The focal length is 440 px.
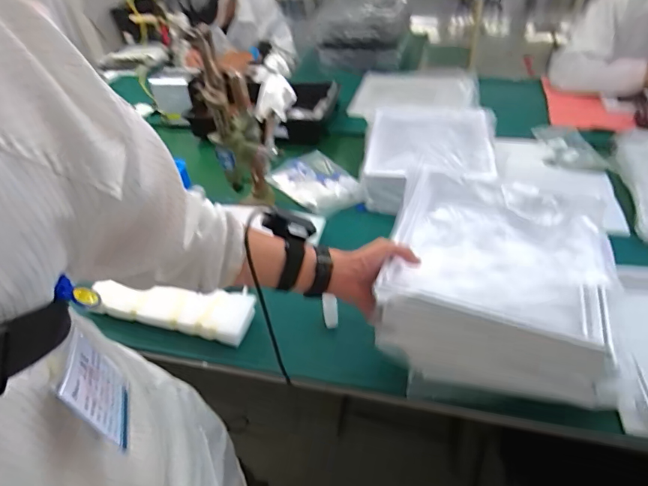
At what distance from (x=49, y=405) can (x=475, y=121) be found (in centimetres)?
95.6

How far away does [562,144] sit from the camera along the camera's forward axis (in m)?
1.086

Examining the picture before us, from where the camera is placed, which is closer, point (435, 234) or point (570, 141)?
point (435, 234)

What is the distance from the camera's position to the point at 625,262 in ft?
2.647

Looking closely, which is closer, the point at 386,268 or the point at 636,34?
the point at 386,268

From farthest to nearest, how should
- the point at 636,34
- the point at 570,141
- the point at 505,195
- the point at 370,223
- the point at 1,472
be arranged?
1. the point at 636,34
2. the point at 570,141
3. the point at 370,223
4. the point at 505,195
5. the point at 1,472

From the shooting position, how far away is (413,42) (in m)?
1.831

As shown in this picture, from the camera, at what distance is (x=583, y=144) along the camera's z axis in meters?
1.070

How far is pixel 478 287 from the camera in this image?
55.7cm

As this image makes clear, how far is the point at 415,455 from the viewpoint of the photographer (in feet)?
3.691

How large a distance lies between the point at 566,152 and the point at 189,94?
3.518 feet

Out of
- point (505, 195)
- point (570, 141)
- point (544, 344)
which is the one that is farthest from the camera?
point (570, 141)

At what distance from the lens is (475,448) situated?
3.522 ft

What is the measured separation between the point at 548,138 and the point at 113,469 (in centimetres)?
114.5

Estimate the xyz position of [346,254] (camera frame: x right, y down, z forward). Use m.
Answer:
(0.029, 0.015, 0.572)

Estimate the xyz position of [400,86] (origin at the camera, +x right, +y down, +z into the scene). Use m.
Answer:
(0.247, -0.502, 1.416)

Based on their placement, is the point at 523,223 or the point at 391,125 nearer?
the point at 523,223

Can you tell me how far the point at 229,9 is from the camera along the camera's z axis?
186.0cm

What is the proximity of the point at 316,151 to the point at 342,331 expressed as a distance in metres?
0.604

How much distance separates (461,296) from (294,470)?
0.875m

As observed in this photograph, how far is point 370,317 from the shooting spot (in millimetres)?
590

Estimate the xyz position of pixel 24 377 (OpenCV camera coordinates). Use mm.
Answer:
(-166, 75, 245)
